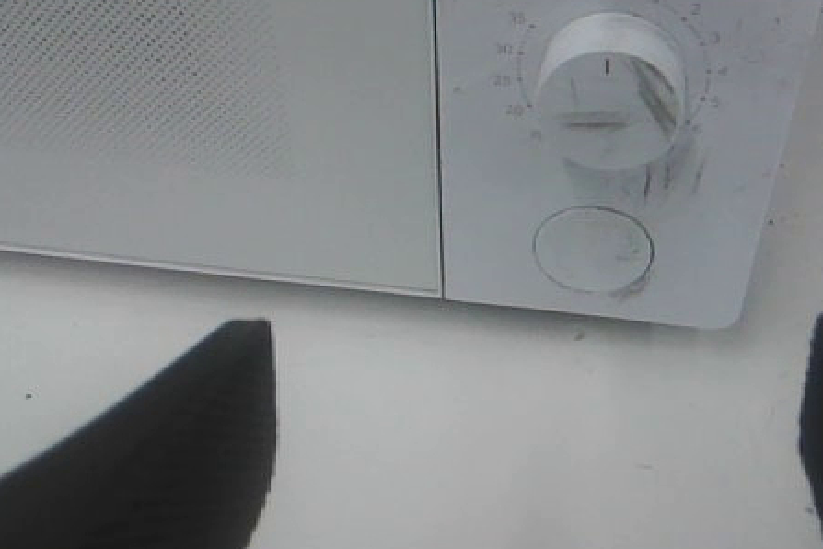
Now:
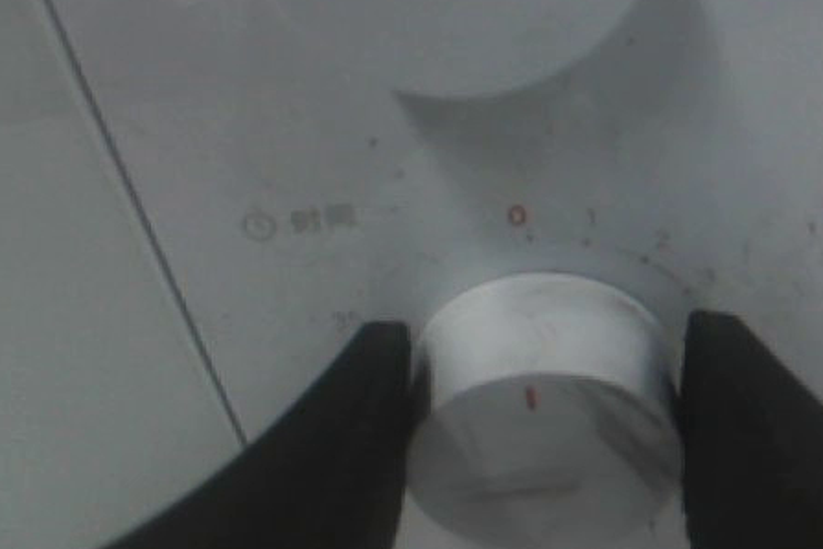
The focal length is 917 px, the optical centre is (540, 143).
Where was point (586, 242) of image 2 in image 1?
[655, 0]
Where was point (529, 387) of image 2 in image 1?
[607, 59]
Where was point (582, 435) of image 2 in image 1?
[631, 94]
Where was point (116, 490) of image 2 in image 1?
[357, 96]
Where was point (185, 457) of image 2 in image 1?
[402, 84]
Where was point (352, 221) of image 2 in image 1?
out of view
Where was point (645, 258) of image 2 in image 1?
[684, 17]
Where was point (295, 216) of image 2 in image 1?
out of view
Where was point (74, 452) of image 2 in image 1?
[344, 66]
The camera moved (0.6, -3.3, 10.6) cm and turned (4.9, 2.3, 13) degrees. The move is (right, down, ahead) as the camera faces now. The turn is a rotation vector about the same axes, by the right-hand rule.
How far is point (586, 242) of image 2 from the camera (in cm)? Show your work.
Same point in image 1: (655, 0)
Lens distortion: small
Without the rotation = (655, 0) rotated by (-4.9, -2.3, -13) degrees = (591, 62)
Parallax in y = 62 − 242 = -180 px
Pixels from centre = 62 − 143 = -81 px
Depth = (focal length × move down − pixels from centre × move ahead) / parallax = (917 × (-3.3) − (-81) × 10.6) / (-180) = (-3026.1 − (-858.6)) / (-180) = -2167.5 / (-180) = 12.0 cm
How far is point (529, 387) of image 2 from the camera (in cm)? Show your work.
Same point in image 1: (607, 59)
Lens distortion: small
Without the rotation = (607, 59) rotated by (-4.9, -2.3, -13) degrees = (559, 128)
Parallax in y = 128 − 387 = -259 px
Pixels from centre = 128 − 143 = -15 px
Depth = (focal length × move down − pixels from centre × move ahead) / parallax = (917 × (-3.3) − (-15) × 10.6) / (-259) = (-3026.1 − (-159)) / (-259) = -2867.1 / (-259) = 11.1 cm
